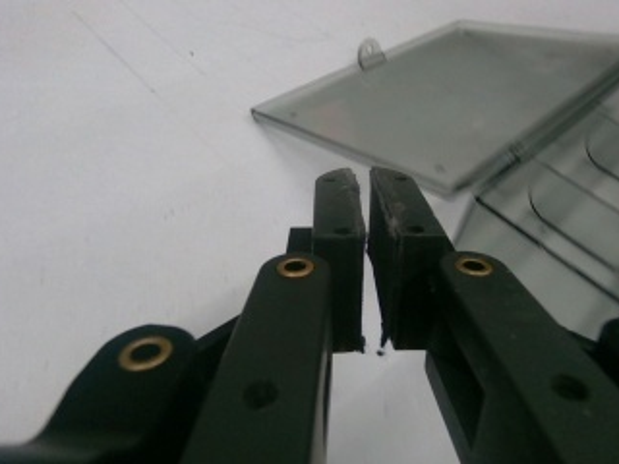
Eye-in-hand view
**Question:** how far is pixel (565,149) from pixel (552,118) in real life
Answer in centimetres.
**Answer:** ~7.1cm

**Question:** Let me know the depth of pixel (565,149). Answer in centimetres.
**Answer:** ~21.8cm

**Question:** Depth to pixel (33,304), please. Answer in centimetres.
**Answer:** ~15.1cm

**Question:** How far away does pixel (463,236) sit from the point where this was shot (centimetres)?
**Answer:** ~17.8cm

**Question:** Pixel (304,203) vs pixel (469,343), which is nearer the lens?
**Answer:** pixel (469,343)

